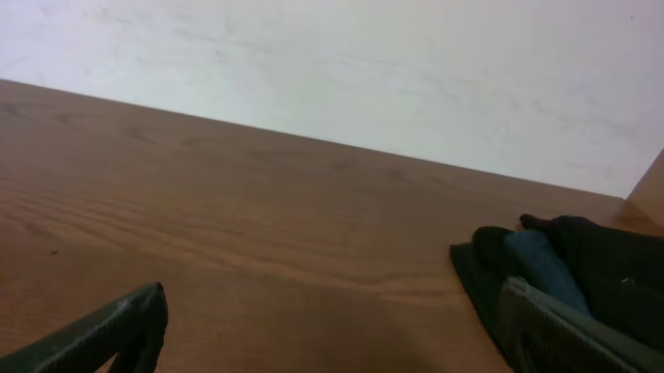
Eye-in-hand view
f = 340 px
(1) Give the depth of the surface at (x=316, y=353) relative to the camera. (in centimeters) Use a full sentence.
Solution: Along the camera's viewing axis, the surface at (x=316, y=353) is 26.3 centimeters out.
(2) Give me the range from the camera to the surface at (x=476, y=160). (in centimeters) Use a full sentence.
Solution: The surface at (x=476, y=160) sits 60.3 centimeters from the camera.
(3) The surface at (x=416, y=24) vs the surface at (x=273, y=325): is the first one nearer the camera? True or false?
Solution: false
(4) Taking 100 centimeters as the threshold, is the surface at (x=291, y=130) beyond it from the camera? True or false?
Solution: false
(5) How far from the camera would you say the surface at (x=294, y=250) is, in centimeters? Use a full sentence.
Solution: The camera sees the surface at (x=294, y=250) at a depth of 35.5 centimeters.
